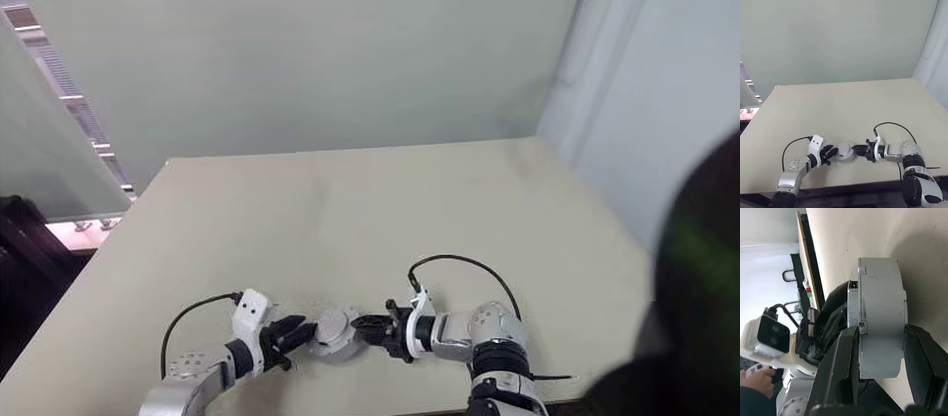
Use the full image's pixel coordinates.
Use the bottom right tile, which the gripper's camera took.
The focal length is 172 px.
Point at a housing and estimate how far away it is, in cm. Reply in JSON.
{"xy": [881, 303], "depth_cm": 9.3}
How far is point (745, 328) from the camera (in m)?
0.18
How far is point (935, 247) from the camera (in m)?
0.10
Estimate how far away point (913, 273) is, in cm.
12.4
